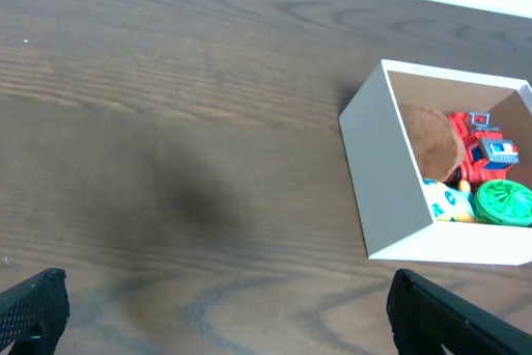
Measured at the fingertips, my distance to the green round toy is 363 millimeters.
Measured sideways from the fingers, the position of the red toy truck is 292 millimeters to the right.
The approach-axis offset between the TCP and the red toy truck is 263 millimeters.
